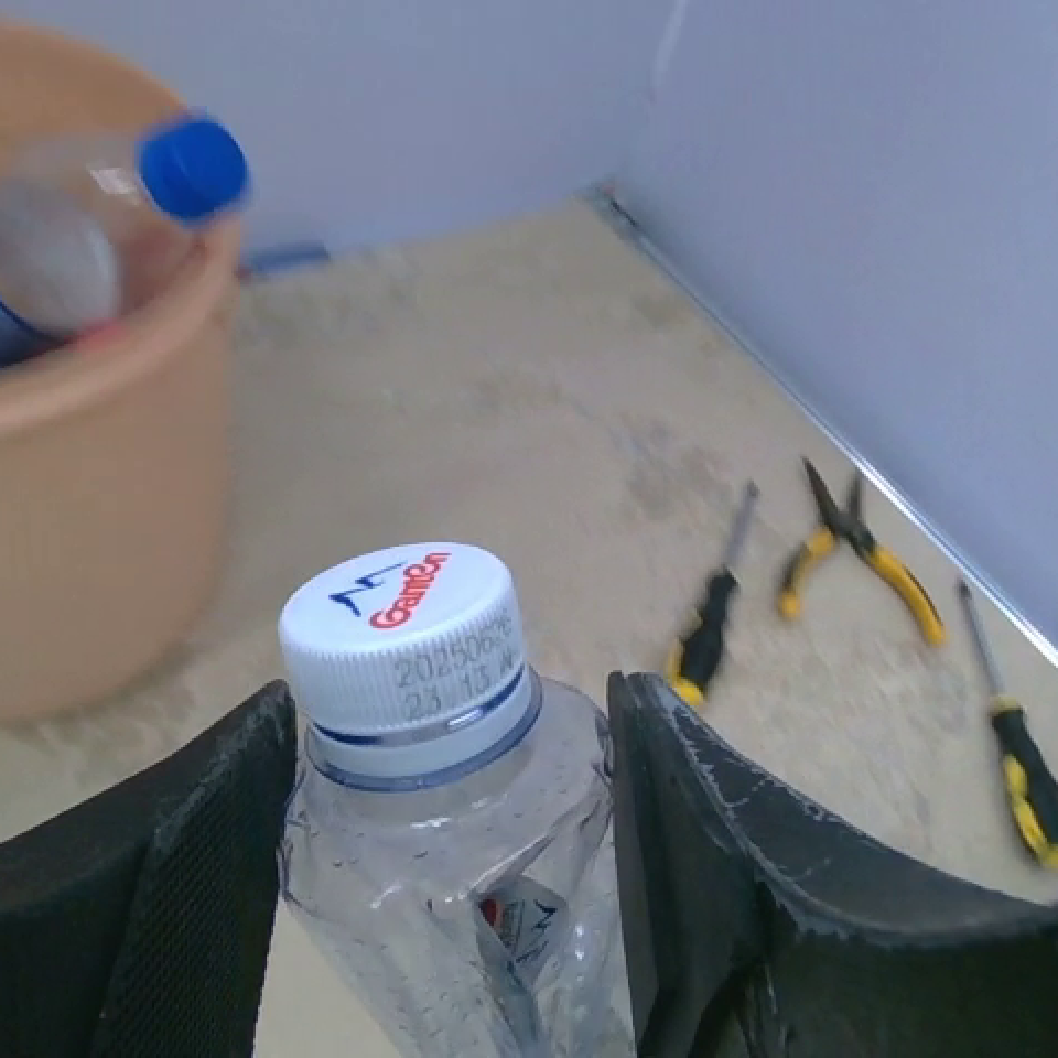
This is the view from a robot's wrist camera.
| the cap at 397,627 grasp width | 31 millimeters |
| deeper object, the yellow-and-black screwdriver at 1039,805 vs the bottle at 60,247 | the yellow-and-black screwdriver |
